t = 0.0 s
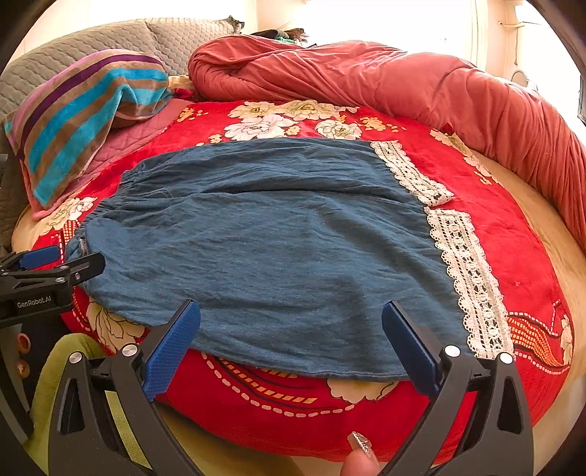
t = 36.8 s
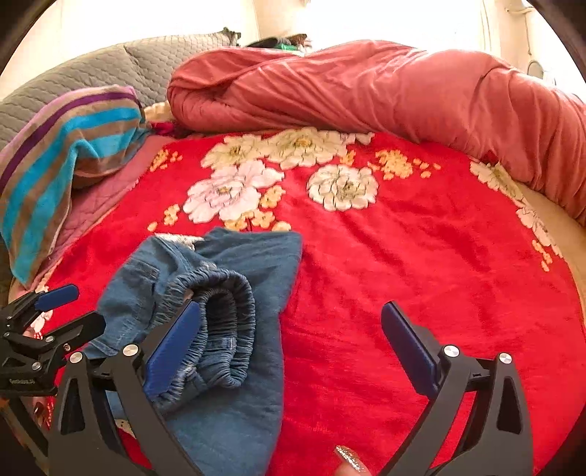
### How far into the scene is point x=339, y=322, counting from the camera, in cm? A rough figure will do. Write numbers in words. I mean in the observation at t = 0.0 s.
fifteen centimetres

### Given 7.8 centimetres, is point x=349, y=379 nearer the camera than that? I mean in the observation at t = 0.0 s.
no

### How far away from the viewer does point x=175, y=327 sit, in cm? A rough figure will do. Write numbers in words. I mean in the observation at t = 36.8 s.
eight centimetres

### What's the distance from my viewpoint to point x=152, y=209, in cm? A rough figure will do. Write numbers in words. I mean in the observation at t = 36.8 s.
thirty-three centimetres

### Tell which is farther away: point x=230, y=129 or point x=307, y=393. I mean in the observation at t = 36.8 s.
point x=230, y=129

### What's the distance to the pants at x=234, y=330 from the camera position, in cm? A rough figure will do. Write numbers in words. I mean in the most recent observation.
fourteen centimetres

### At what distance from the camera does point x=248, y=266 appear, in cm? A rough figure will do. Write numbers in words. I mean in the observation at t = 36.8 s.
nineteen centimetres

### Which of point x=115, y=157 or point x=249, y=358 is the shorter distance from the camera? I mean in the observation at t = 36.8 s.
point x=249, y=358

